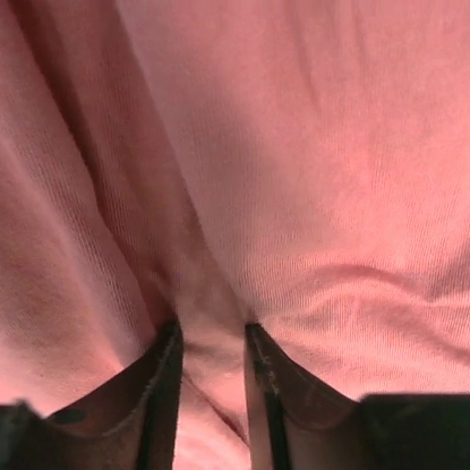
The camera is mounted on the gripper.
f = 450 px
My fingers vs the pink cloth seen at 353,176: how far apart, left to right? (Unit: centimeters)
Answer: I'd say 3.5 centimeters right.
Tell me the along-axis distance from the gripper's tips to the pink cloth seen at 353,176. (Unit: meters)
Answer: It's 0.006 meters.
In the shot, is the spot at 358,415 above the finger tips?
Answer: No.
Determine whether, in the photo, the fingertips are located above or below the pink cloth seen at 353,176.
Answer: In the photo, the fingertips are below the pink cloth seen at 353,176.
